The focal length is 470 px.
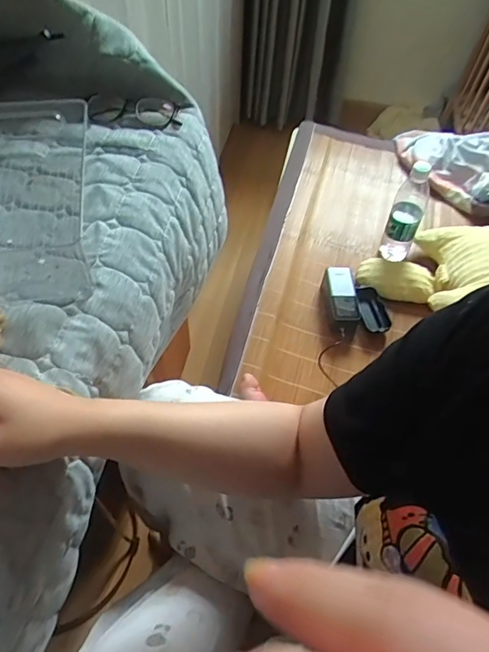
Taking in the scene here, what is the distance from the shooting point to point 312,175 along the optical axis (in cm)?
108.3

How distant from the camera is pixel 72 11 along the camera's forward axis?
2.052ft

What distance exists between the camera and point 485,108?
4.667 ft

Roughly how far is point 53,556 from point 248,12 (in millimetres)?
2095

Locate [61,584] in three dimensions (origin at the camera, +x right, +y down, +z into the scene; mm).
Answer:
(-181, 257, 461)

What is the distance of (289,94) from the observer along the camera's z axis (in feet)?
6.957

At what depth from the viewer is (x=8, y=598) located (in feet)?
1.234

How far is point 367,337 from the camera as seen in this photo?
0.882 meters

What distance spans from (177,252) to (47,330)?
212 mm

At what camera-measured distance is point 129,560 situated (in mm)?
1022

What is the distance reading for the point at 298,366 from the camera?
85.5 centimetres

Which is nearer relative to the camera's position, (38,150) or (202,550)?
(202,550)

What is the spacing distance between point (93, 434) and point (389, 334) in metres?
0.657

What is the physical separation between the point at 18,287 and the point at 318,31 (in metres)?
1.672

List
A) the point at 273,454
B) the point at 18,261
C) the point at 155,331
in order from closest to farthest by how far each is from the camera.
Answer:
the point at 273,454, the point at 18,261, the point at 155,331

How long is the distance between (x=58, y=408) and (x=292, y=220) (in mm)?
752

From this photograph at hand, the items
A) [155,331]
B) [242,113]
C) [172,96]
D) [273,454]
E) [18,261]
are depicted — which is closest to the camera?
[273,454]

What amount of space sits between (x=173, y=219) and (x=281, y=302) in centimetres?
36.5

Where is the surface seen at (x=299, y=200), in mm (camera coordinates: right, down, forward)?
(124, -282, 1047)

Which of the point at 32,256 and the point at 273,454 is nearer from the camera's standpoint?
the point at 273,454

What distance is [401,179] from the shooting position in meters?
1.130

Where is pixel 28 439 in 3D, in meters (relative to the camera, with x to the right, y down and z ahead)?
(-0.163, 0.086, 0.350)

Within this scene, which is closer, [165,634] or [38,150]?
[165,634]
